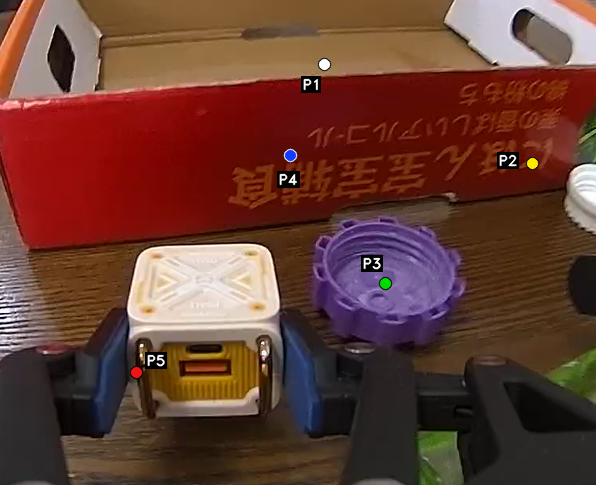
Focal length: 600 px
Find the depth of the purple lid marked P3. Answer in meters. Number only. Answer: 0.208
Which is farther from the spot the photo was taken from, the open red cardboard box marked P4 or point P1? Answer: point P1
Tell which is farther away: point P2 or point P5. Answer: point P2
